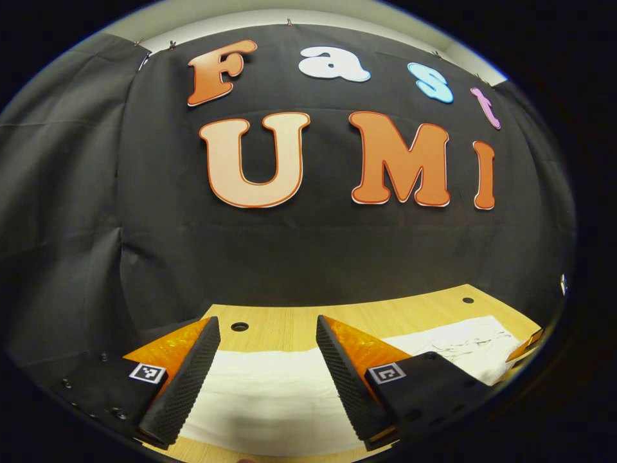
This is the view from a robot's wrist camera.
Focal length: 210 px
The table seen at x=409, y=308 sits 579 millimetres from the camera.
From where the picture was taken, pixel x=162, y=289 is about 555 millimetres away.
The camera's distance to pixel x=307, y=273 comes out to 626 millimetres.
As the crow flies, pixel x=329, y=97 to the table seen at x=409, y=308 is 806 millimetres.
